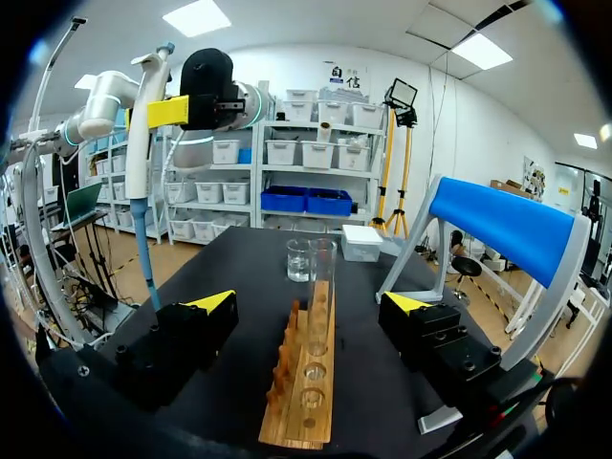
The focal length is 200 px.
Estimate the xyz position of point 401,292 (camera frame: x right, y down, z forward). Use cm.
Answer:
(21.0, 15.7, 41.3)

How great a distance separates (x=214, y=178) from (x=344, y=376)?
8.424 ft

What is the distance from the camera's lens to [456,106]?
6.285 ft

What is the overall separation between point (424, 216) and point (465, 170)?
2.84m

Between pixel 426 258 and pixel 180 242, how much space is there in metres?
3.15

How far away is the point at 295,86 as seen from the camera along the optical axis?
2.00 meters

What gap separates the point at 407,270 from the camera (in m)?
0.51

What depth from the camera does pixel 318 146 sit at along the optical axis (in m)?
1.63

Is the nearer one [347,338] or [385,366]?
[385,366]

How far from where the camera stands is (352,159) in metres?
1.73

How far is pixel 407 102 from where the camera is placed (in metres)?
1.41

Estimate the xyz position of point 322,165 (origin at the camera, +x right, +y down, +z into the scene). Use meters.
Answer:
(0.111, -0.510, 1.725)

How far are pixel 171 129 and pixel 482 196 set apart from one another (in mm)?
2560

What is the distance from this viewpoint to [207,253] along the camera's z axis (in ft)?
1.73

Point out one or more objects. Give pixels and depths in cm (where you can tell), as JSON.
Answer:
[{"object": "beaker", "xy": [298, 261]}, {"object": "glass test tube", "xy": [322, 273]}, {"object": "rack", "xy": [308, 367], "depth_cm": 15.7}]

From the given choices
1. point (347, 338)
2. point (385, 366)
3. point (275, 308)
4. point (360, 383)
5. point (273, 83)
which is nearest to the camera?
point (360, 383)

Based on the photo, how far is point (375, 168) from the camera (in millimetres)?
2118

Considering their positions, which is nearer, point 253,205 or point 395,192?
point 253,205
